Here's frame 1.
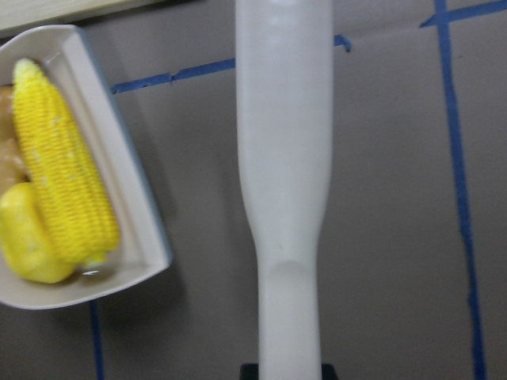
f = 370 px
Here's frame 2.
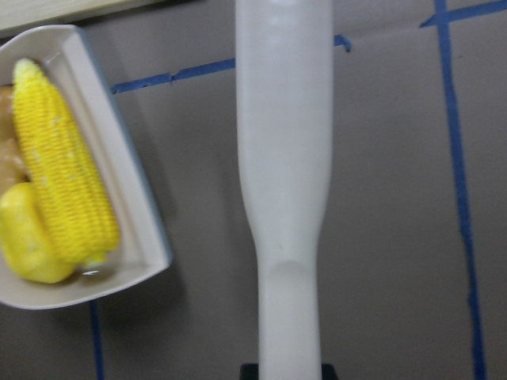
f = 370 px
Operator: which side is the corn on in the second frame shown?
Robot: Left
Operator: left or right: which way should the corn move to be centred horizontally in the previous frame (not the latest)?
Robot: Right
